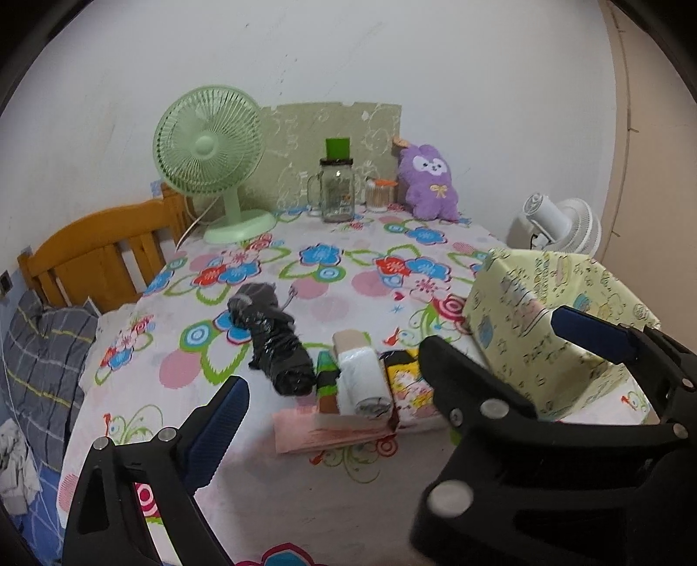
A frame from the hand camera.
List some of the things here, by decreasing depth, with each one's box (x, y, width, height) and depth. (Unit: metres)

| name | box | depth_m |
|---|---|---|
| white plastic roll | [523, 193, 49, 49] | 0.603 |
| clear plastic container | [365, 178, 32, 34] | 0.600 |
| white fan | [523, 193, 79, 63] | 0.599 |
| purple plush toy | [398, 145, 62, 77] | 0.559 |
| glass mason jar | [307, 158, 51, 64] | 0.524 |
| green desk fan | [153, 85, 123, 159] | 0.338 |
| black plastic wrapped object | [228, 283, 89, 113] | 0.237 |
| pink paper packet | [273, 409, 121, 45] | 0.190 |
| white plastic roll | [337, 347, 55, 71] | 0.180 |

